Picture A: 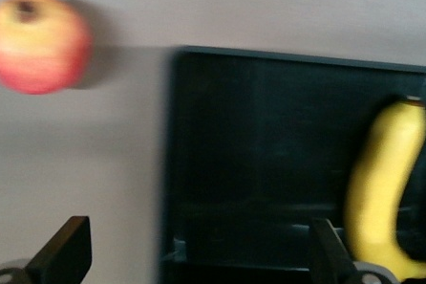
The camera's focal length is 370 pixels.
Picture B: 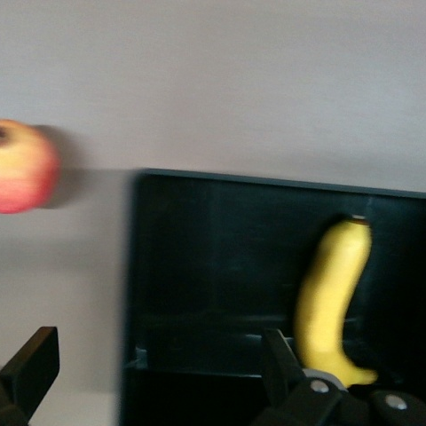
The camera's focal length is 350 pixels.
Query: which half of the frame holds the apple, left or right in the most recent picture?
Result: left
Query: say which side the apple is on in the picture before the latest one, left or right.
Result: left
